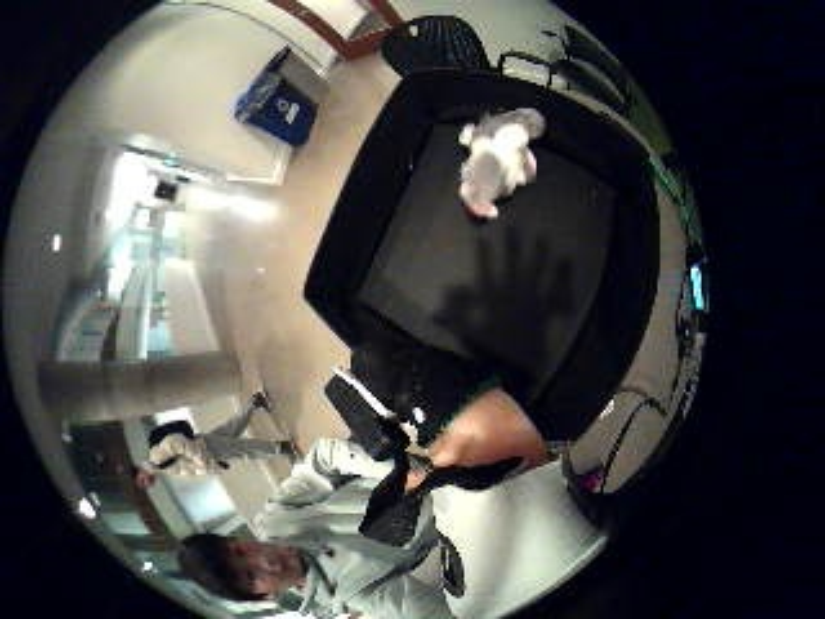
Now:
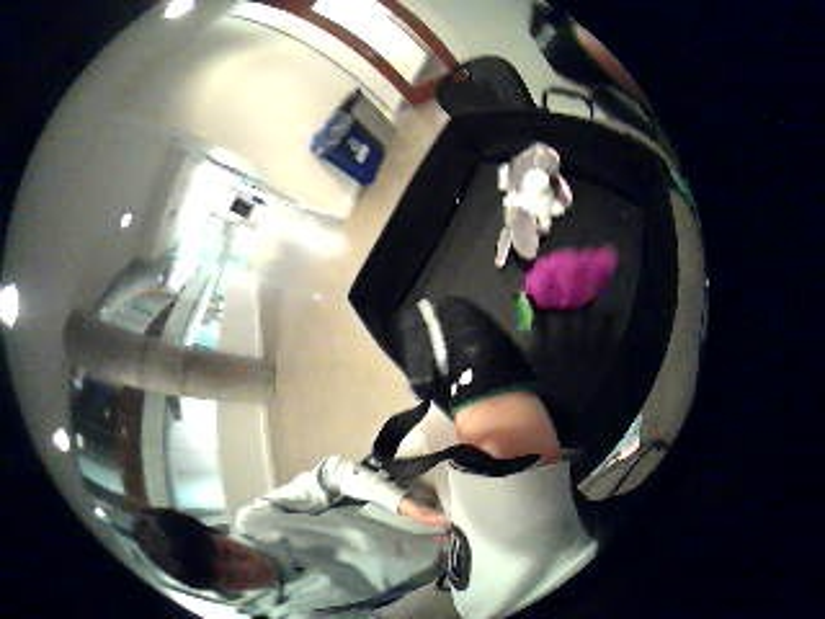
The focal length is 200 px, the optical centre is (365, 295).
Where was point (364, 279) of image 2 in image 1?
[312, 259]
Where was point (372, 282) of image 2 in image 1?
[321, 260]
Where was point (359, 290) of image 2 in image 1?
[308, 271]
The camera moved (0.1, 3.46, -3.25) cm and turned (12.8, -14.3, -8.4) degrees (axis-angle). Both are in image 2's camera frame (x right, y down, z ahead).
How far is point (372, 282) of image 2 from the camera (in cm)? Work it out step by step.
Same point in image 1: (321, 260)
Lens distortion: small
Without the rotation = (321, 260) rotated by (-12.8, 14.3, 8.4) degrees = (374, 303)
Disparity in y = 303 − 282 = 21 px
Pixels from centre = 303 − 295 = 8 px
Depth = (focal length × move down − pixels from centre × move ahead) ÷ disparity = (200 × 3.46 − 8 × (-3.25)) ÷ 21 = (692 − (-26)) ÷ 21 = 718 ÷ 21 = 34.2 cm
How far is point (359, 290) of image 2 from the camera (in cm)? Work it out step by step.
Same point in image 1: (308, 271)
Lens distortion: small
Without the rotation = (308, 271) rotated by (-12.8, 14.3, 8.4) degrees = (360, 312)
Disparity in y = 312 − 290 = 22 px
Pixels from centre = 312 − 295 = 17 px
Depth = (focal length × move down − pixels from centre × move ahead) ÷ disparity = (200 × 3.46 − 17 × (-3.25)) ÷ 22 = (692 − (-55.25)) ÷ 22 = 747.25 ÷ 22 = 34.0 cm
